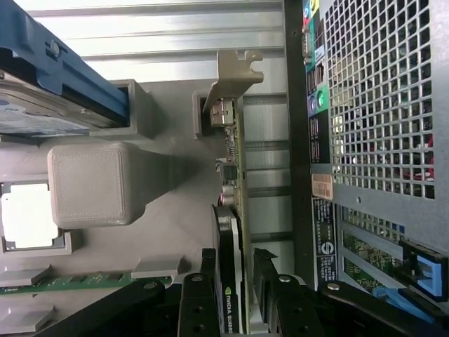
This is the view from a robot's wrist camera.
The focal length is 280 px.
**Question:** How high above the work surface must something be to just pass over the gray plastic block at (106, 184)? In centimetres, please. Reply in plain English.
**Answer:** It reaches 14.0cm.

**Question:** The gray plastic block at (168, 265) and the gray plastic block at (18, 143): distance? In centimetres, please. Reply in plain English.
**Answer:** ~15.6cm

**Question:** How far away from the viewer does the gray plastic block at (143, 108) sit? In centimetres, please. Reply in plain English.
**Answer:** It's 20.1cm away.

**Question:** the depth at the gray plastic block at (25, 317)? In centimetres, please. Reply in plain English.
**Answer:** Close to 21.7cm.

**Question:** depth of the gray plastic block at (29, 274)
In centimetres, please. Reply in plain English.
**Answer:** Close to 21.3cm.

